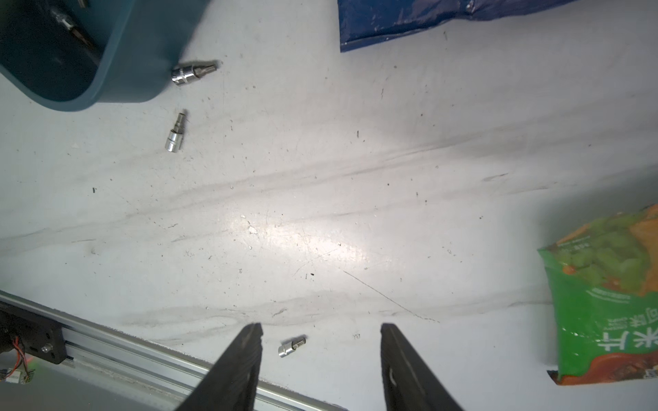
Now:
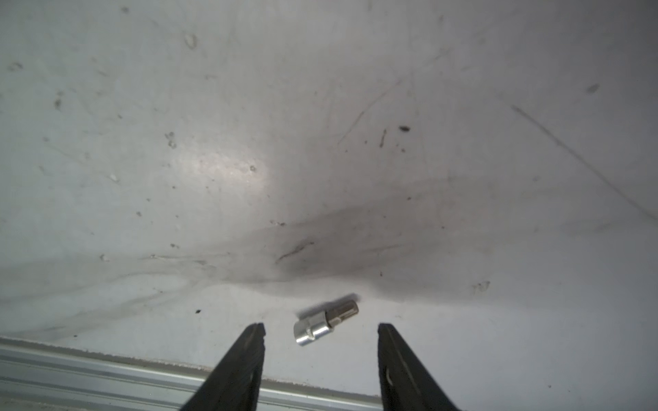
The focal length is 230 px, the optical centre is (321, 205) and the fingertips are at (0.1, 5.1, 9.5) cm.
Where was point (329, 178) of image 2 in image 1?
[290, 287]
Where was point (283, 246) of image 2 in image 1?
[275, 310]
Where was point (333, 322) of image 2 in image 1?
[294, 346]
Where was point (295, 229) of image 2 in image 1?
[279, 303]
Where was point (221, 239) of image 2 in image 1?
[252, 305]
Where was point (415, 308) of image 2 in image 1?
[331, 344]
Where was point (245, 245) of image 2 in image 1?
[261, 308]
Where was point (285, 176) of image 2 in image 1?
[276, 285]
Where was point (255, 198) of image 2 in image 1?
[266, 291]
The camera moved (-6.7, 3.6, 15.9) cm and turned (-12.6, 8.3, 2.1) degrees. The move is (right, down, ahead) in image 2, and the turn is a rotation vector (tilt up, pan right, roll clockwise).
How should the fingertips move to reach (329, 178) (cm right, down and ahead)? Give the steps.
Match in image 1: (290, 287)
Lens distortion: small
Without the rotation = (290, 287) rotated by (12.6, -8.3, -2.1) degrees = (260, 236)
Parallax in x = 260 − 329 = -69 px
Pixels from centre = 260 − 321 = -61 px
Depth = (focal length × move right − pixels from centre × move ahead) ÷ parallax = (230 × (-6.7) − (-61) × 15.9) ÷ (-69) = (-1541 − (-969.9)) ÷ (-69) = -571.1 ÷ (-69) = 8.3 cm
Right of the camera = (x − centre x) × depth ÷ focal length = (329 − 321) × 8.3 ÷ 230 = 0.3 cm
Down from the camera = (y − centre y) × depth ÷ focal length = (178 − 205) × 8.3 ÷ 230 = -1.0 cm
From the fingertips = (right, down, depth) − fingertips = (0.3, -1.0, 8.3) − (0.1, 5.1, 9.5) = (0.2, -6.1, -1.2) cm
Would the fingertips close on that exact spot? no
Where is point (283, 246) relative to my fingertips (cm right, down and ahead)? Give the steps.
Match in image 1: (275, 310)
Lens distortion: small
Without the rotation = (275, 310) rotated by (12.6, -8.3, -2.1) degrees = (247, 258)
Parallax in x = 247 − 283 = -36 px
Pixels from centre = 247 − 321 = -74 px
Depth = (focal length × move right − pixels from centre × move ahead) ÷ parallax = (230 × (-6.7) − (-74) × 15.9) ÷ (-36) = (-1541 − (-1176.6)) ÷ (-36) = -364.4 ÷ (-36) = 10.1 cm
Right of the camera ≈ -1.6 cm
Down from the camera ≈ 1.6 cm
From the fingertips = (right, down, depth) − fingertips = (-1.6, 1.6, 10.1) − (0.1, 5.1, 9.5) = (-1.7, -3.5, 0.6) cm
Would the fingertips close on that exact spot? no
